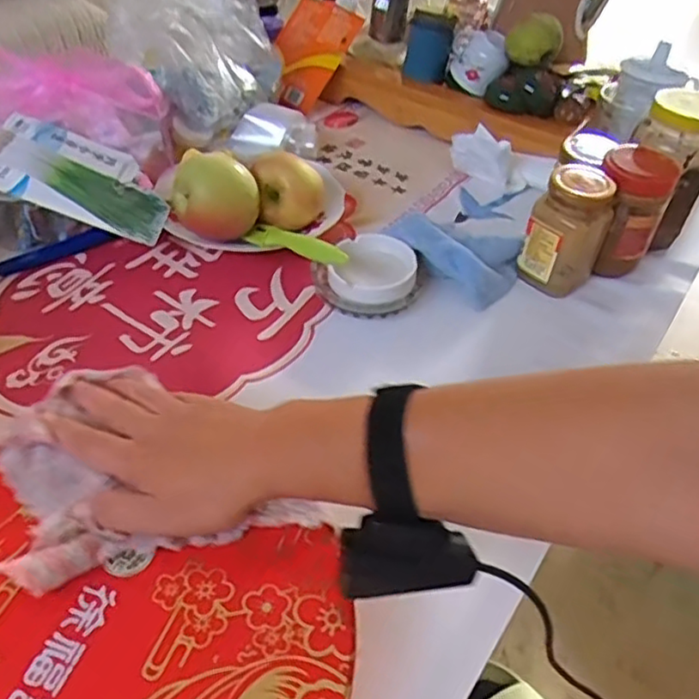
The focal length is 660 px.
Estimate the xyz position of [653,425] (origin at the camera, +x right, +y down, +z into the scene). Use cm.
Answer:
(12.5, 3.1, 27.1)

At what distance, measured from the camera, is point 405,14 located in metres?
0.891

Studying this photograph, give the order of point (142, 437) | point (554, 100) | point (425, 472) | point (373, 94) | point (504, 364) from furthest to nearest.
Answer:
point (373, 94), point (554, 100), point (504, 364), point (142, 437), point (425, 472)

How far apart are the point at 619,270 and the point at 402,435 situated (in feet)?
1.463

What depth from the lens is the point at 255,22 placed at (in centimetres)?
78.6

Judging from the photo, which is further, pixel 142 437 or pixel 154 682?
pixel 142 437

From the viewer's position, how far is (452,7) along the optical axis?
0.851 m

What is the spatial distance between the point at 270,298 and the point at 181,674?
36.1cm

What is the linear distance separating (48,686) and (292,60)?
828 millimetres

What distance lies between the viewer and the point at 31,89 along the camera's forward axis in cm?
68.6

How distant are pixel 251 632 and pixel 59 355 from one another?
0.325 meters

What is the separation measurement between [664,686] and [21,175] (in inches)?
35.97

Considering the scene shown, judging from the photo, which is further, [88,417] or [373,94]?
[373,94]

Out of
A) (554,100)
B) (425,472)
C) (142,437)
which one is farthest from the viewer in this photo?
(554,100)

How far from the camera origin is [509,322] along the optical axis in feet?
2.008

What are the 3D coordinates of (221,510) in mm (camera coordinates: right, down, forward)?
(-67, 84, 346)

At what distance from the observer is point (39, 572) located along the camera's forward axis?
0.332 meters

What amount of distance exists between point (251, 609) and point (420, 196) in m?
0.552

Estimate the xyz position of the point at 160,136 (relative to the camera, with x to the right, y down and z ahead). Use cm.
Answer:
(-19.8, -22.4, 69.1)

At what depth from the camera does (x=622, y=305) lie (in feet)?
2.122

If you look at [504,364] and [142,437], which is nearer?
[142,437]

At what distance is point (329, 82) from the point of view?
88.9 cm

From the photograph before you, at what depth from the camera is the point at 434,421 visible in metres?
0.309
